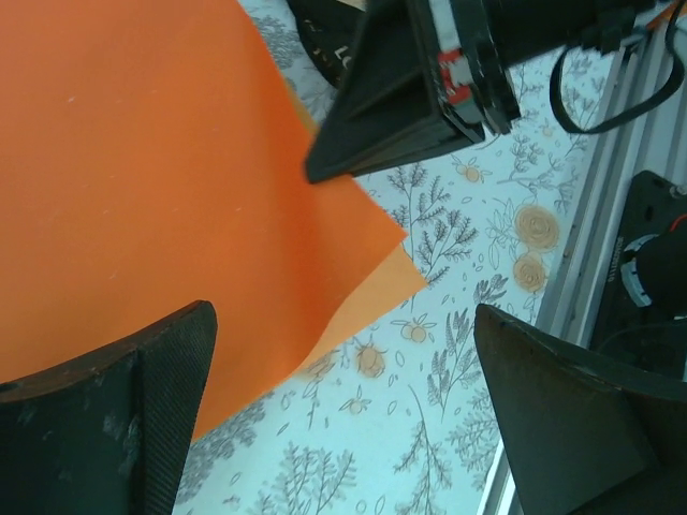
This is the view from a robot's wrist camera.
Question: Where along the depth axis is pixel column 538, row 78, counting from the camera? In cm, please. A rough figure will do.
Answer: about 38 centimetres

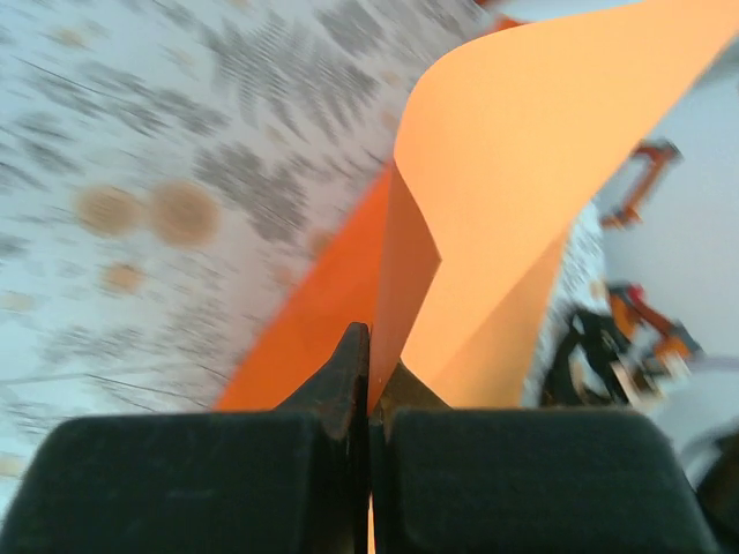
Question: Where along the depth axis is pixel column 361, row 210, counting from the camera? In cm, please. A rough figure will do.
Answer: about 37 centimetres

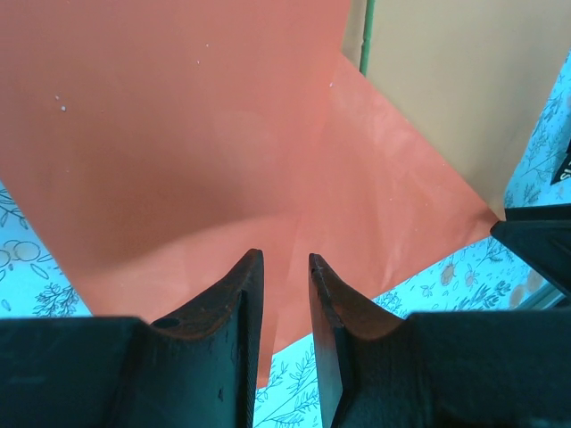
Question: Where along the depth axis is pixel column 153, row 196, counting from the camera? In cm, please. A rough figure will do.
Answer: about 17 centimetres

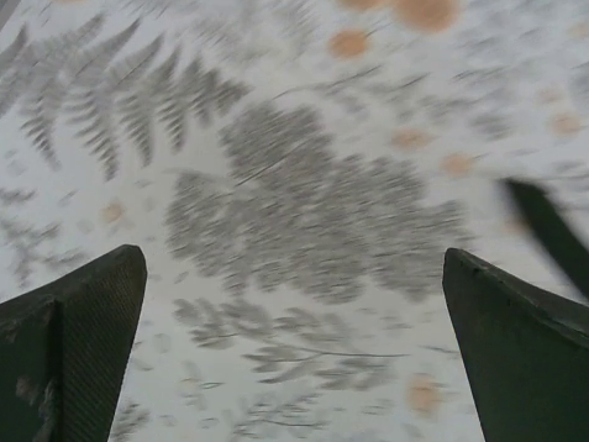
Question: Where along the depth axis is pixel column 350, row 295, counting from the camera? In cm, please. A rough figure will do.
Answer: about 24 centimetres

